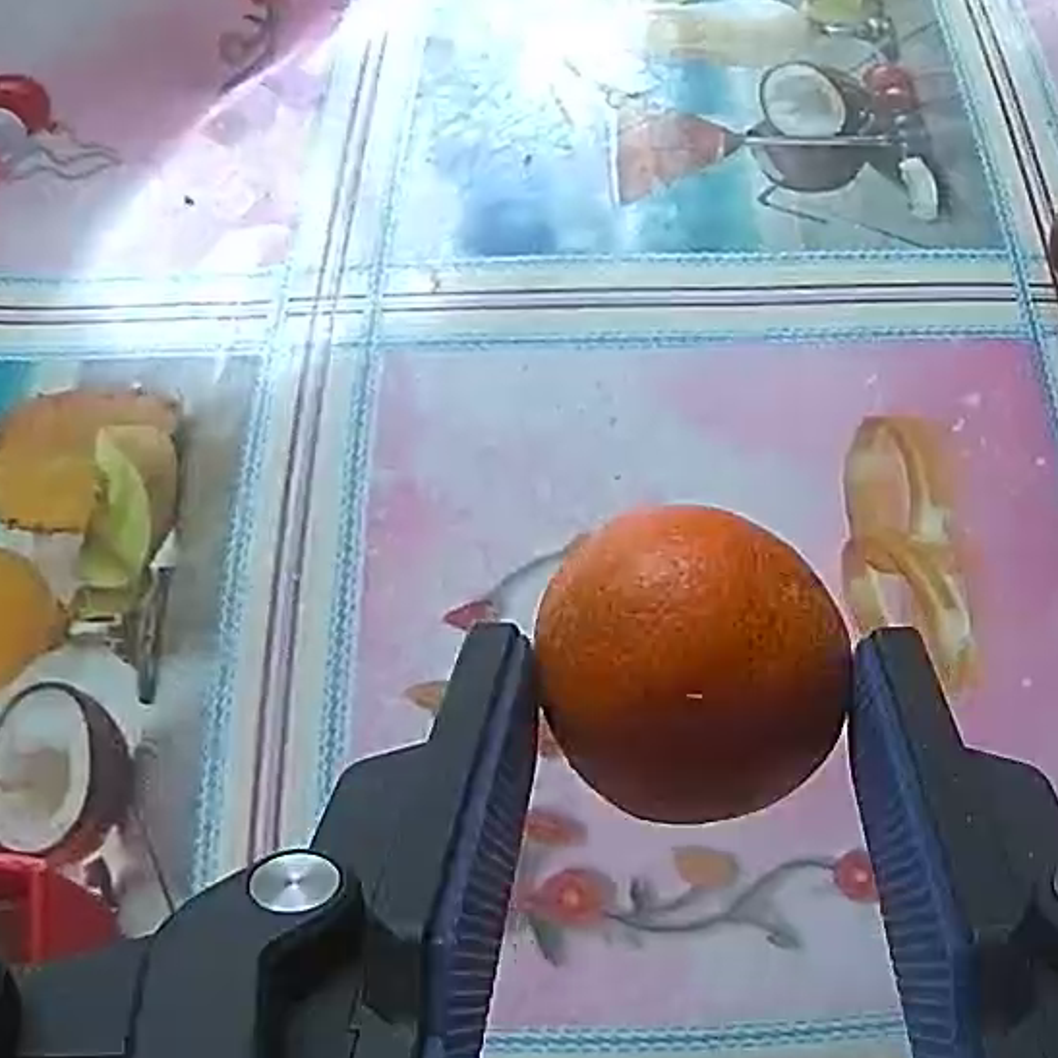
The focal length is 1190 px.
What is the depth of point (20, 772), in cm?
17.2
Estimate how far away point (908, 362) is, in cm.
22.6
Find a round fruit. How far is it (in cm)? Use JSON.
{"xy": [697, 658], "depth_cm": 10.8}
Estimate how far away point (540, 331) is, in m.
0.227
